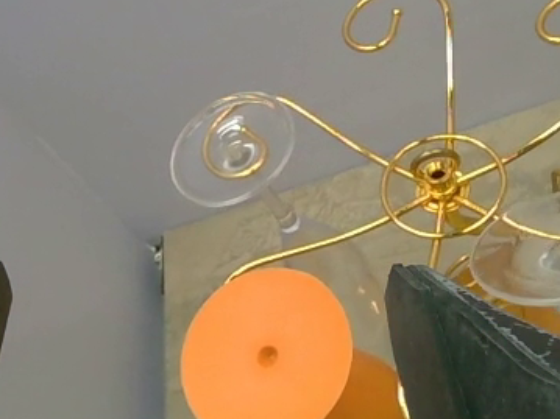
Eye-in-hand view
**Question:** Out of the spot at [226, 173] and the spot at [368, 313], which one is the farther away?
**Answer:** spot at [368, 313]

**Question:** What is the distance between the camera and the spot at [423, 61], in centimeters? Leave out the unit.
**Answer:** 65.2

**Question:** Quick one: depth of the spot at [342, 42], in centimeters? Leave out the unit.
**Answer:** 62.3

